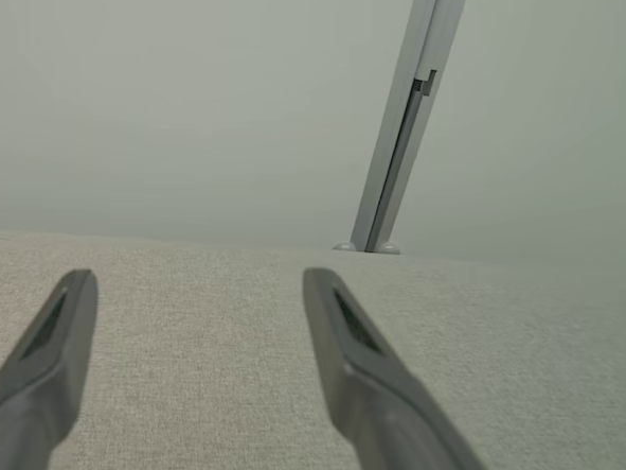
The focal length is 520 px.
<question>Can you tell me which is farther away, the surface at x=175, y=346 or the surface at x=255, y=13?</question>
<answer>The surface at x=255, y=13</answer>
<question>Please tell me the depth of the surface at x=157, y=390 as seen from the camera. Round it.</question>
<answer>11 inches</answer>
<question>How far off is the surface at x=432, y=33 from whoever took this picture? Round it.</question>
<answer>28 inches</answer>
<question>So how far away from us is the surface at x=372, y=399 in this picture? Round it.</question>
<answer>3 inches</answer>
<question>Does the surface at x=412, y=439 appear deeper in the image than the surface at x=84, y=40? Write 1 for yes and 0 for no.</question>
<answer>0</answer>
